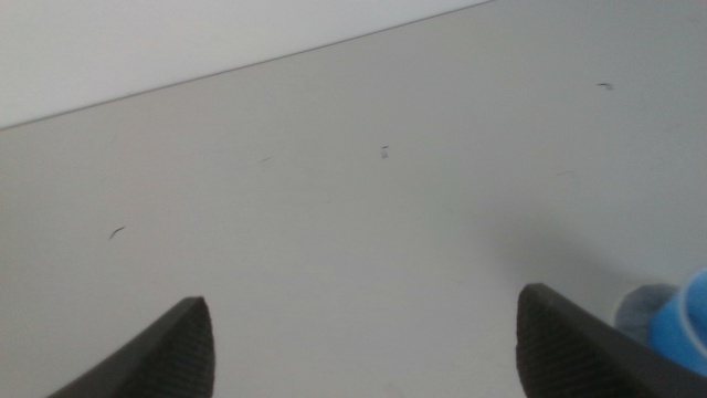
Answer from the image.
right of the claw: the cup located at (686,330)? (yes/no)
yes
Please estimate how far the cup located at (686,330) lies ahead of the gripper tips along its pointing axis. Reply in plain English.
The cup located at (686,330) lies ahead of the gripper tips, along the gripper axis, by 16.8 centimeters.
